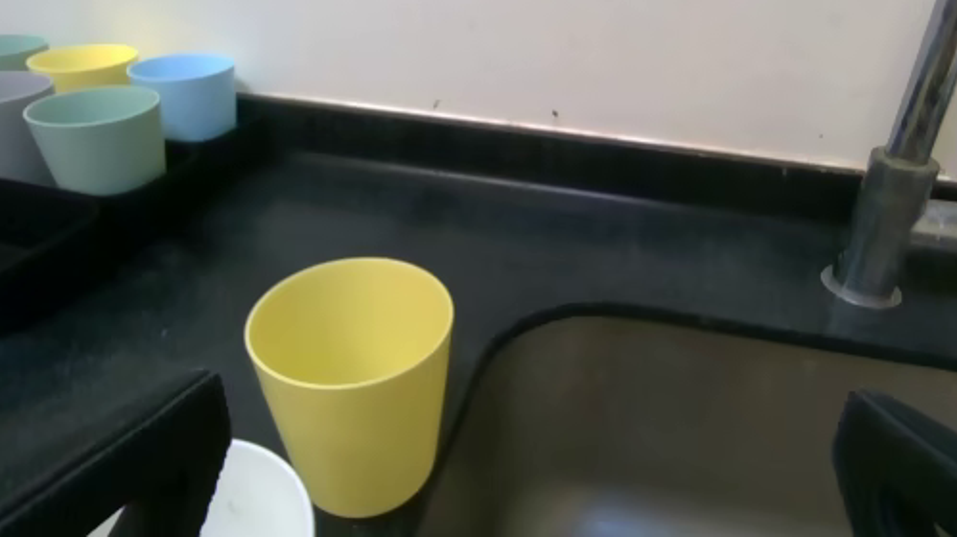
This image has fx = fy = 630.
- Viewed in portrait after an anticlockwise quarter-turn, does the faucet lie toward the top or bottom?
- top
- Which way, leftward or rightward in the camera's view, must the yellow cup at pixel (351, 323) be slid to knock into the blue cup at pixel (202, 106)?
- leftward
- To bring the faucet into the middle of the view after focusing on the yellow cup at pixel (351, 323), should I tell the operator to pan right or left?
- right
- If the image is split into two equal columns numbered 0 and 1 from the left, which holds the blue cup at pixel (202, 106), column 0 or column 1?
- column 0
